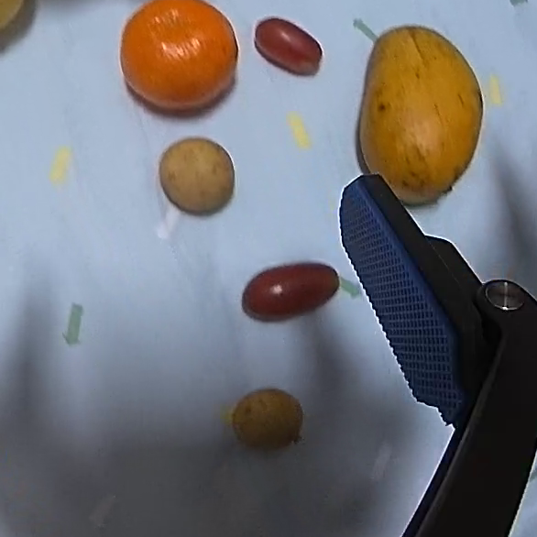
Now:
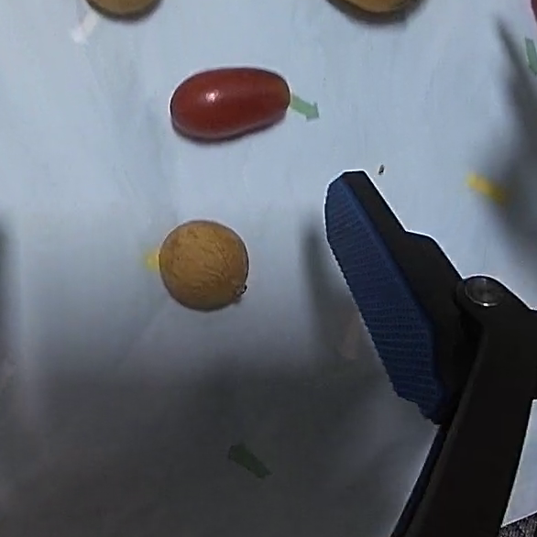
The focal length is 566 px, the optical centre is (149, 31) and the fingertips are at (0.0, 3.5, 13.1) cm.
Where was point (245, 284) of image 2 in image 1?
[301, 430]
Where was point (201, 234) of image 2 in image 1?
[267, 399]
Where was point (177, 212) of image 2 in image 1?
[248, 382]
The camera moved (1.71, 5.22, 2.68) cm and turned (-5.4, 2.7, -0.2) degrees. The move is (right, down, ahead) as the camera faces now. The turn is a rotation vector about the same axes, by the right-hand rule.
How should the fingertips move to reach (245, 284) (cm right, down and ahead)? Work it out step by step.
Match in image 1: (301, 430)
Lens distortion: too large to triangulate
Depth by eye ≈ 13.1 cm
Right of the camera ≈ 2.4 cm
Down from the camera ≈ 6.4 cm
From the fingertips = (right, down, depth) - fingertips = (2.4, 6.4, 13.1) - (0.0, 3.5, 13.1) = (2.4, 2.9, 0.0) cm
Between the fingers? no
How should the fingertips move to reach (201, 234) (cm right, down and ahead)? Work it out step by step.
Match in image 1: (267, 399)
Lens distortion: too large to triangulate
Depth by eye ≈ 13.0 cm
Right of the camera ≈ 1.3 cm
Down from the camera ≈ 4.9 cm
From the fingertips = (right, down, depth) - fingertips = (1.3, 4.9, 13.0) - (0.0, 3.5, 13.1) = (1.3, 1.4, -0.1) cm
Between the fingers? maybe
